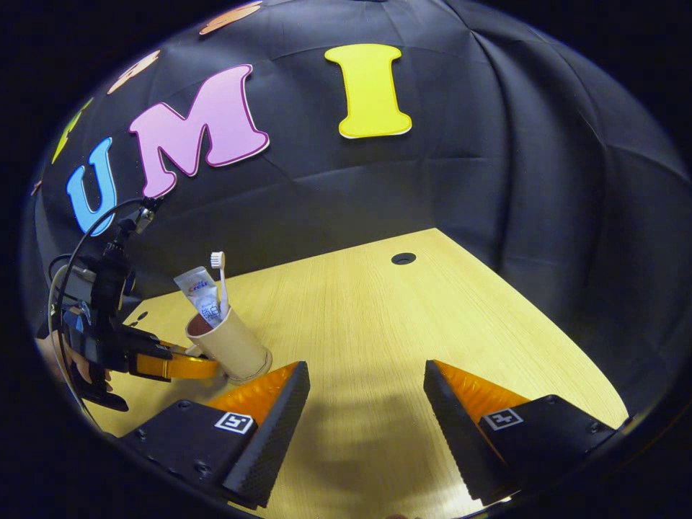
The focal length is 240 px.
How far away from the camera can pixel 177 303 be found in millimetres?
540

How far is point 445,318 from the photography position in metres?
0.292

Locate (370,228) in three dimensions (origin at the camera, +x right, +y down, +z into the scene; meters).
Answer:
(0.062, -0.090, 0.578)

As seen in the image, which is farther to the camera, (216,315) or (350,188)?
(350,188)

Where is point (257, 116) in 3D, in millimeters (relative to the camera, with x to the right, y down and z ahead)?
(-195, -352, 386)

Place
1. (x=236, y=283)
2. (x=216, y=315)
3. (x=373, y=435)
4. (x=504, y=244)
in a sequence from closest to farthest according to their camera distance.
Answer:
(x=373, y=435)
(x=216, y=315)
(x=504, y=244)
(x=236, y=283)

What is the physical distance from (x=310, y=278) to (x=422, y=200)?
1.134 ft

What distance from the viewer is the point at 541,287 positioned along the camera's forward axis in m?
0.428

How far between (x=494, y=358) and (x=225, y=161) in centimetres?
62.5

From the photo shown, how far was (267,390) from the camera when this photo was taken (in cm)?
10.4

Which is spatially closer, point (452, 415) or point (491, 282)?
point (452, 415)

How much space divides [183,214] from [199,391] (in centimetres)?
46.6

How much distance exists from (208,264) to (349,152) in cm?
50.7

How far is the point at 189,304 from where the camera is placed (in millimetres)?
520

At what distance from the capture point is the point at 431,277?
1.301 feet

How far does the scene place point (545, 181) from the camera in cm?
34.3

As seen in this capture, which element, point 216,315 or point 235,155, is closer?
point 216,315

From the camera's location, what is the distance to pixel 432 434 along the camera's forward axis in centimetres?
14.6

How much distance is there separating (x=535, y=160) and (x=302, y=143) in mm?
526

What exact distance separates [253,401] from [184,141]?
0.582 meters

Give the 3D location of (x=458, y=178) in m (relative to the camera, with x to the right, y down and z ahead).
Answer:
(0.276, -0.231, 0.495)

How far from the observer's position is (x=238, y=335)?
10.08 inches

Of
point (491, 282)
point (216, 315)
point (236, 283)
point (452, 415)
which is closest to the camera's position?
point (452, 415)
